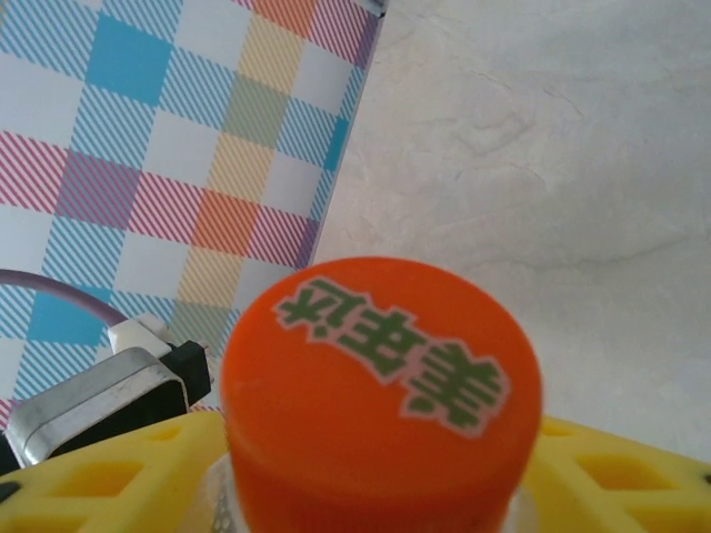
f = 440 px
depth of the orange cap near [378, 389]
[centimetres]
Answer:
5.9 cm
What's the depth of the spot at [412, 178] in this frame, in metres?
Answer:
0.483 m
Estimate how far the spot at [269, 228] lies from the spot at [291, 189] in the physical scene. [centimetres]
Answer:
7.2 cm
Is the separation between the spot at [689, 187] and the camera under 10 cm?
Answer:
no
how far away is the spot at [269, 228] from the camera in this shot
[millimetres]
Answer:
703 mm
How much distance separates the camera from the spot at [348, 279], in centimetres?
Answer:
7.5 cm
